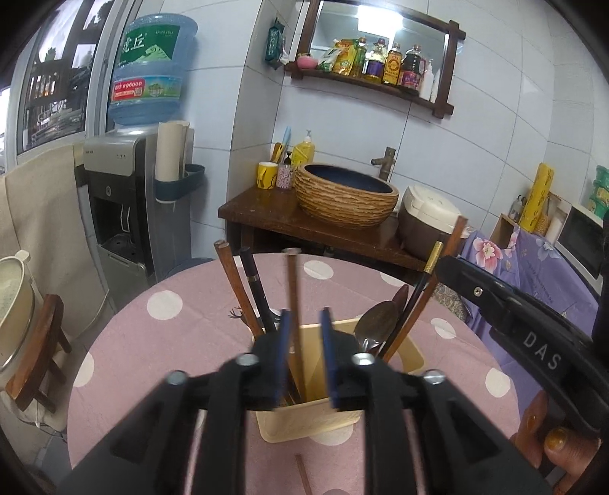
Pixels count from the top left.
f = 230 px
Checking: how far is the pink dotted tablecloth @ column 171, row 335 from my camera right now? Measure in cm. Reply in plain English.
It's 30.5 centimetres away.
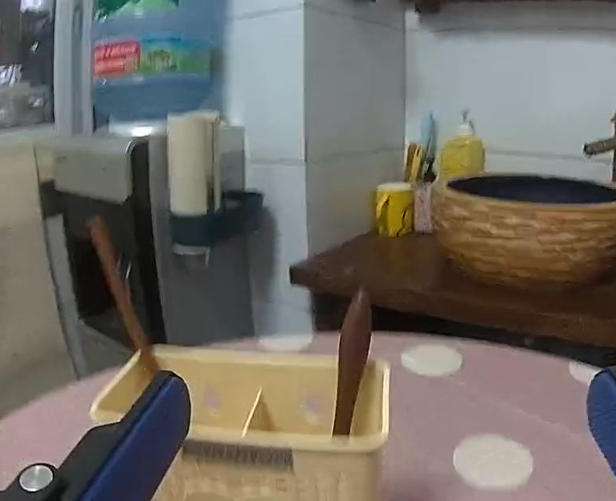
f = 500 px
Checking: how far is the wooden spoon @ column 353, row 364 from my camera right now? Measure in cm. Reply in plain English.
It's 24.2 centimetres away.
